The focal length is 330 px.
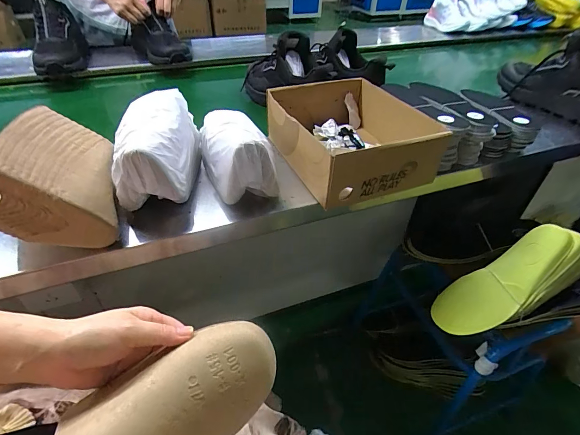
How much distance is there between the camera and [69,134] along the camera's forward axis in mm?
454

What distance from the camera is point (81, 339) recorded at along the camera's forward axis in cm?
27.5

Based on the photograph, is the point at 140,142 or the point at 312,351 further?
the point at 312,351

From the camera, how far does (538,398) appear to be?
3.421 feet

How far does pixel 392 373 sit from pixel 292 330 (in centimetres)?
34.0

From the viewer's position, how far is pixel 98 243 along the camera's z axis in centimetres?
43.7

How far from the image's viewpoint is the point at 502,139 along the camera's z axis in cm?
61.6

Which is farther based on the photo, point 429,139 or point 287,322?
point 287,322

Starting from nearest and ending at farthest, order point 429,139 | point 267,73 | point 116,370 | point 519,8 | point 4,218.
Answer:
point 116,370
point 4,218
point 429,139
point 267,73
point 519,8

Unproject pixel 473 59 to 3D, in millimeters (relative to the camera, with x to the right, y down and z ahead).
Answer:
(749, -645, 1350)

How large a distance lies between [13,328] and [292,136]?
42.4cm

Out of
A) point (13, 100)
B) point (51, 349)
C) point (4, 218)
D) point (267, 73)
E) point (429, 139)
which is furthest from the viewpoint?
point (13, 100)

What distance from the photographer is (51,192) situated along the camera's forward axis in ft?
1.259

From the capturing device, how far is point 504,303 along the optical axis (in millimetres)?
588

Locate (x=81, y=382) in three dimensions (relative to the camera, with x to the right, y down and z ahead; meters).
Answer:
(-0.181, 0.143, 0.287)

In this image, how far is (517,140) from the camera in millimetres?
627

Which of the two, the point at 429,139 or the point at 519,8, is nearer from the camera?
the point at 429,139

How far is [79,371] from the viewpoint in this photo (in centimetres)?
28.0

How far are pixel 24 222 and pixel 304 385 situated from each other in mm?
864

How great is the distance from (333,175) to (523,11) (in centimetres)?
147.4

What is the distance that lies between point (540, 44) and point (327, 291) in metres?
1.497

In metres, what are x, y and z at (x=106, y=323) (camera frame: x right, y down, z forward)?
(-0.160, 0.093, 0.289)

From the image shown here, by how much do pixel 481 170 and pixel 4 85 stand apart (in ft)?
4.057
